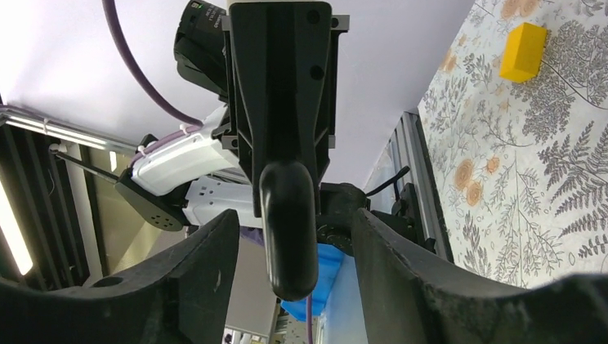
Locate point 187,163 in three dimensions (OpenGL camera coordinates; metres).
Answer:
(-0.143, 0.010, -0.431)

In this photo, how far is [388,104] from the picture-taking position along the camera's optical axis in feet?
2.394

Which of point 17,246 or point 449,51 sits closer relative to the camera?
point 449,51

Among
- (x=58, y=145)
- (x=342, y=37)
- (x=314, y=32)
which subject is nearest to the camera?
(x=314, y=32)

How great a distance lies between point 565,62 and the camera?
12.44 inches

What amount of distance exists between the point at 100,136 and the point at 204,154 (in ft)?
2.025

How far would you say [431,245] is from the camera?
0.466 meters

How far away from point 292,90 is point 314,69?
0.67 inches

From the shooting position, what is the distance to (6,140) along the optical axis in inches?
91.59

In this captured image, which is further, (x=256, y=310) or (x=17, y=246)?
(x=17, y=246)

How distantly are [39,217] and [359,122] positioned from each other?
3.172 metres

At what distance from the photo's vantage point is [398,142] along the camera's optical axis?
718 mm

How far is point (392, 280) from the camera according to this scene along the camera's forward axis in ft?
0.261

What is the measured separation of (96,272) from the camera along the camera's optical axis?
3.990 metres

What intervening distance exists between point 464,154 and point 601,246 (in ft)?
0.725

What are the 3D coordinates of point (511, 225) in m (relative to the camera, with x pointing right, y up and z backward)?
(0.190, -0.049, -0.325)

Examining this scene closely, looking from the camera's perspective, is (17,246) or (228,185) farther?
(17,246)

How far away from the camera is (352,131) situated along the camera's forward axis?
0.782 m

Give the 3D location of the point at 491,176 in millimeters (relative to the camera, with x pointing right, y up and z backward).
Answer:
(199, -4, -378)

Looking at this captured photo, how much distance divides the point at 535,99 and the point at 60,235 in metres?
3.887

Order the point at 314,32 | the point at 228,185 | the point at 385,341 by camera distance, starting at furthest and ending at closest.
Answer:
the point at 228,185, the point at 314,32, the point at 385,341

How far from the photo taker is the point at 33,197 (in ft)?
9.000

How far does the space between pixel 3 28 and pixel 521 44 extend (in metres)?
0.952
